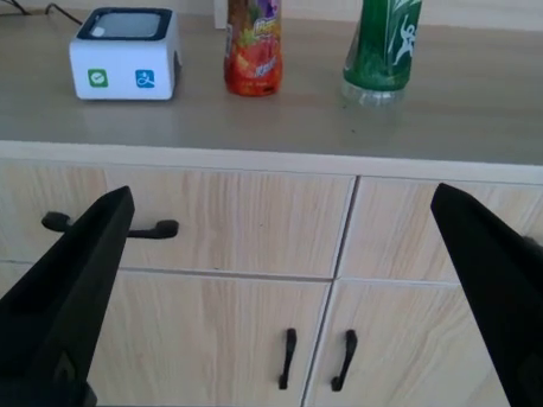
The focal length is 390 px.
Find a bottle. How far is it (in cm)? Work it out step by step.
Pixel: (254, 27)
Edges: (227, 48), (280, 48)
Span in the image = 280 - 227 = 53 px
Real span: about 5.3 cm
Distance from the camera = focal length * real span / span in the image = 390 * 5.3 / 53 = 39.0 cm
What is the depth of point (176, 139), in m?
0.33
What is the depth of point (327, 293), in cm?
42.4
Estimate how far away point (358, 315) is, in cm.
45.0
